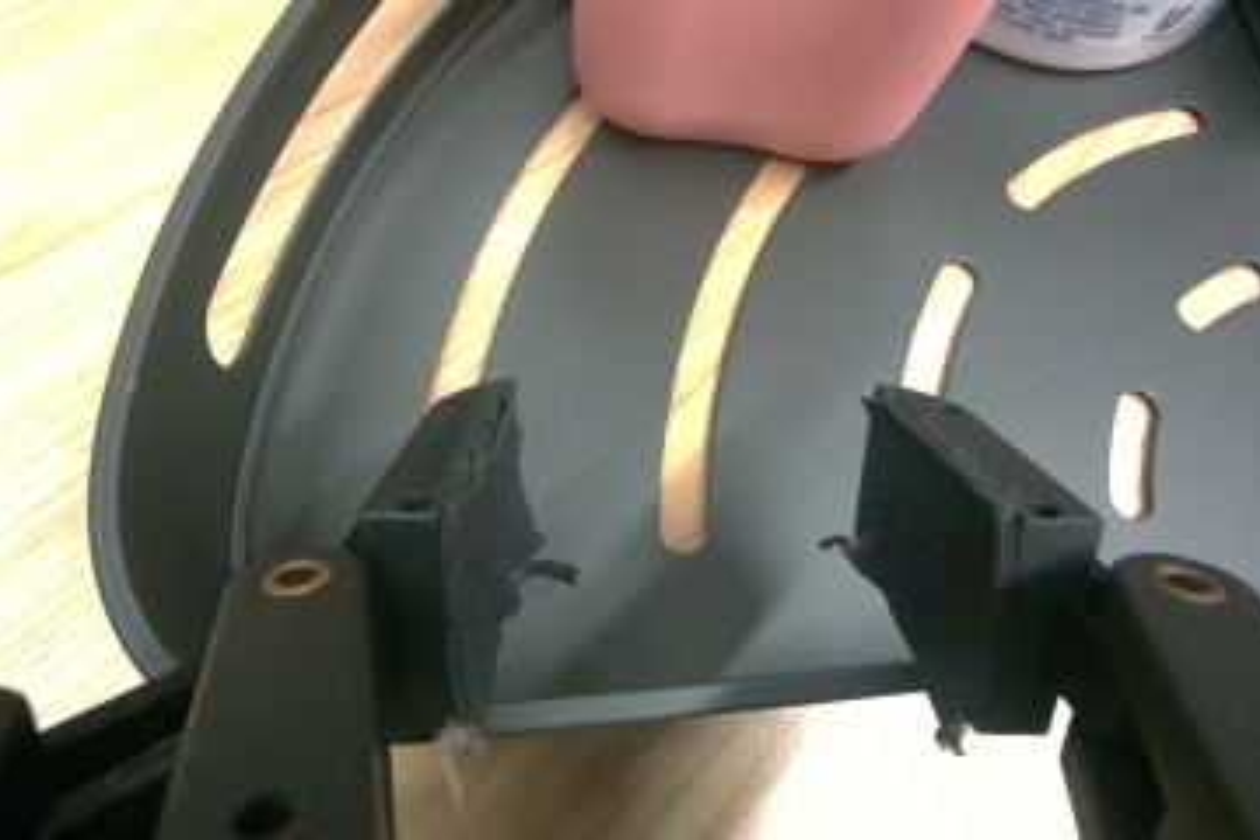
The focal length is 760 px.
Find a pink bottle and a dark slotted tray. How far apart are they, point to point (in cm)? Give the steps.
Pink bottle: at (789, 78), depth ≈ 12.9 cm
Dark slotted tray: at (250, 446), depth ≈ 11.9 cm
Difference across the image ≈ 10.7 cm
Depth difference = 12.9 − 11.9 = 1.0 cm
Straight-line distance = √(difference across the image² + depth difference²) = √(10.7² + 1.0²) = 10.7 cm
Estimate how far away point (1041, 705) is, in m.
0.073
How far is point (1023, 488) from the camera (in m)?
0.072
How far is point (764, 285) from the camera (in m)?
0.142
